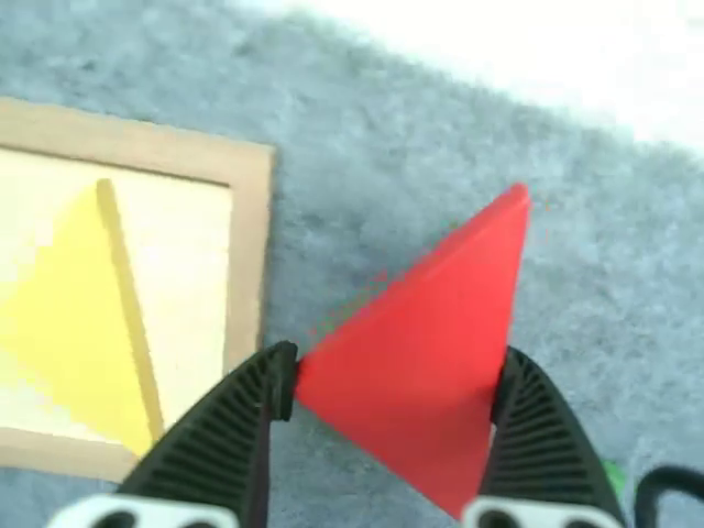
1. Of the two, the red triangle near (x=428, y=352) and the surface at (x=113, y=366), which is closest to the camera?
red triangle near (x=428, y=352)
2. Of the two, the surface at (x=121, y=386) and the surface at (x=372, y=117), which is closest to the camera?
surface at (x=372, y=117)
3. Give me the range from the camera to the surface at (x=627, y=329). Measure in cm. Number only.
14.3
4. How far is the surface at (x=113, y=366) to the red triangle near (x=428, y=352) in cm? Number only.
9.5
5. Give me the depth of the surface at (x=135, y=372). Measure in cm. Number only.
14.6
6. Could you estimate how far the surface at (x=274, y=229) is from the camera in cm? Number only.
13.6
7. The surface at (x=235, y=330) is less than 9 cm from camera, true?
No.
